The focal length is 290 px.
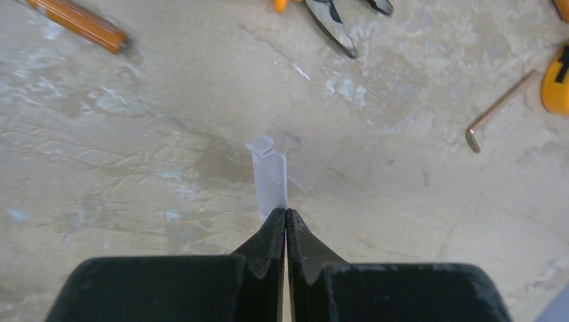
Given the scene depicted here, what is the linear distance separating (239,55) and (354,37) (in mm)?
62

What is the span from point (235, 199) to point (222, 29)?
0.311 ft

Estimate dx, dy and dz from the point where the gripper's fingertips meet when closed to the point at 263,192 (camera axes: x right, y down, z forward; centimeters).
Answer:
(-1.2, -1.2, 0.7)

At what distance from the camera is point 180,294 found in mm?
31

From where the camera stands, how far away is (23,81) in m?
0.127

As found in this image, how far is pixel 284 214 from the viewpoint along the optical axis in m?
0.133

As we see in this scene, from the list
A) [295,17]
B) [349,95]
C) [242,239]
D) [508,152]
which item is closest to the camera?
[295,17]

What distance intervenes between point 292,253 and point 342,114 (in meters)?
0.106

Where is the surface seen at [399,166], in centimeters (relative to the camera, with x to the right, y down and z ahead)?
(7.5, 0.1, 20.0)

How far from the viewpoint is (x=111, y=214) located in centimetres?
16.3

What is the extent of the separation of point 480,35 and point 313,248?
171mm

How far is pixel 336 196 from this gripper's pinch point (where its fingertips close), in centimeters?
6.0

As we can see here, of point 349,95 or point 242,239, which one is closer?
point 349,95

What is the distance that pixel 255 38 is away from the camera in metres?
0.143

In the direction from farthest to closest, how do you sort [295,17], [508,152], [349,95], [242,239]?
[508,152], [242,239], [349,95], [295,17]

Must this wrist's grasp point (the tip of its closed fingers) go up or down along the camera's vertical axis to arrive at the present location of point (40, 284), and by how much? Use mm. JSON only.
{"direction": "down", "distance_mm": 45}

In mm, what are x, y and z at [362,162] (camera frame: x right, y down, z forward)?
(48, -2, 191)

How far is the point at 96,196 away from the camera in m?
0.157

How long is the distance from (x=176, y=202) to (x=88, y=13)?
10.1 centimetres

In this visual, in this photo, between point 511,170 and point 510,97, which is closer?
point 510,97

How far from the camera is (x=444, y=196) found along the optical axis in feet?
0.736

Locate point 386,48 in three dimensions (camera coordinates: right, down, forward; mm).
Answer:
(54, -65, 162)

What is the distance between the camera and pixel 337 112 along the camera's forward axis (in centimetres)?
17.1

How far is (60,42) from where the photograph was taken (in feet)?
0.409

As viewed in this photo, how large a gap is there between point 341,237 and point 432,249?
9.2 centimetres

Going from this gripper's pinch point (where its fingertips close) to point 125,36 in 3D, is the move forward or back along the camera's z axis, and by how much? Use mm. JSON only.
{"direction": "back", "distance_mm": 19}
